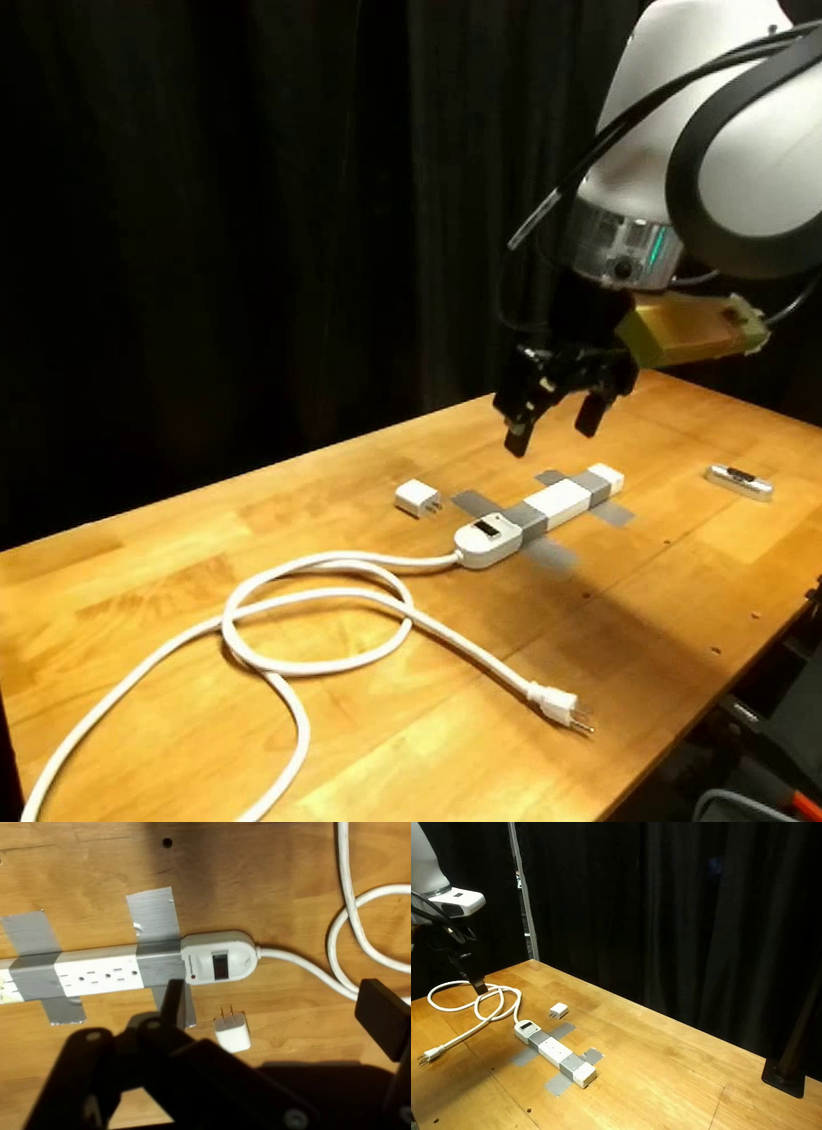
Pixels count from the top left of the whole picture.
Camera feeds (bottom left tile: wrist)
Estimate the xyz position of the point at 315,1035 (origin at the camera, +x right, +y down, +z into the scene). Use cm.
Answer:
(15.4, 8.4, 43.2)

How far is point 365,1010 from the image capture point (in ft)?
0.487

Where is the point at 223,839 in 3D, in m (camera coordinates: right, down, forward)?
(0.017, -0.129, 0.295)

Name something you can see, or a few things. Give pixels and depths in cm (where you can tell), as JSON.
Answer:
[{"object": "white cable", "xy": [402, 889]}, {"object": "adapter", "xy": [233, 1033], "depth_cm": 40.3}]

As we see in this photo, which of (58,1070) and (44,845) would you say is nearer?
(58,1070)

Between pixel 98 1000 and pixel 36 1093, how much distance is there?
205 mm

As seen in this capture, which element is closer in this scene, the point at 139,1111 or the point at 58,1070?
the point at 58,1070

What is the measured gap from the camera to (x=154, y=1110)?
506 millimetres

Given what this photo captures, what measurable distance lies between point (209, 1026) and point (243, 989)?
72mm

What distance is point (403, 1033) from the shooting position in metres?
0.118

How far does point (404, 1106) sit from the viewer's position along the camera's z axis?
67 mm

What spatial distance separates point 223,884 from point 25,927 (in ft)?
0.698

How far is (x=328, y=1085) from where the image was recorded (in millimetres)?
82

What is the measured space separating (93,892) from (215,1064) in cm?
28.4

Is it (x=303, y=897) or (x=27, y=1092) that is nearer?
(x=303, y=897)

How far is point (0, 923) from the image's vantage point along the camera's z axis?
338 millimetres

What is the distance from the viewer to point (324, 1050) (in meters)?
0.449

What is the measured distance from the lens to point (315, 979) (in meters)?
0.382
